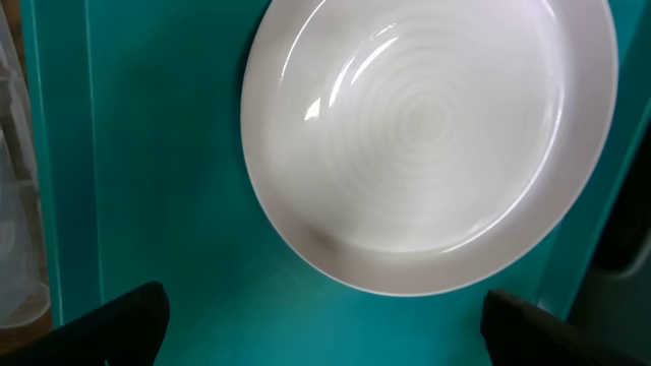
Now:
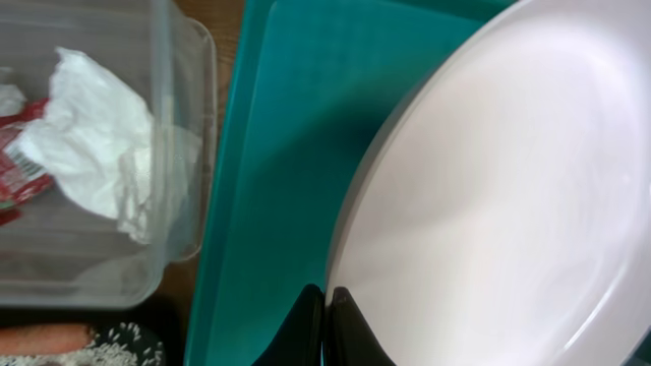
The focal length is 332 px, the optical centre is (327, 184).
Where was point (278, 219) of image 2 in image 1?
[177, 238]
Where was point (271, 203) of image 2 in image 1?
[160, 217]
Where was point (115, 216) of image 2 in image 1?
out of view
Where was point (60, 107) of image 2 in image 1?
out of view
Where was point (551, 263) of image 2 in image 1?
out of view
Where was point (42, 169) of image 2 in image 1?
out of view
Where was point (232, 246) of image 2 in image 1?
[111, 285]
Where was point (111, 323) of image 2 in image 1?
out of view
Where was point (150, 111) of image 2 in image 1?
out of view
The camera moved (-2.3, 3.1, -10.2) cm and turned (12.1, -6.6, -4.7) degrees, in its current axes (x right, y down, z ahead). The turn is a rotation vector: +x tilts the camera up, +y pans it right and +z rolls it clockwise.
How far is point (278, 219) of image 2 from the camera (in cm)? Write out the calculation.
Match in image 1: (177, 238)
Lens distortion: small
Corrected for the turn = (177, 238) rotated by (-12.1, 6.6, 4.7) degrees = (208, 298)
Parallax in y = 298 - 219 = 79 px
Pixels from centre = 298 - 184 = 114 px
Depth = (focal length × move down - pixels from centre × move ahead) / parallax = (332 × 3.1 - 114 × (-10.2)) / 79 = (1029.2 - (-1162.8)) / 79 = 2192 / 79 = 27.7 cm
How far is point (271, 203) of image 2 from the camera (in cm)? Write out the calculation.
Match in image 1: (160, 217)
Lens distortion: small
Corrected for the turn = (160, 217) rotated by (-12.1, 6.6, 4.7) degrees = (195, 274)
Parallax in x = 195 - 271 = -76 px
Pixels from centre = 195 - 327 = -132 px
Depth = (focal length × move right - pixels from centre × move ahead) / parallax = (332 × (-2.3) - (-132) × (-10.2)) / (-76) = (-763.6 - 1346.4) / (-76) = -2110 / (-76) = 27.8 cm
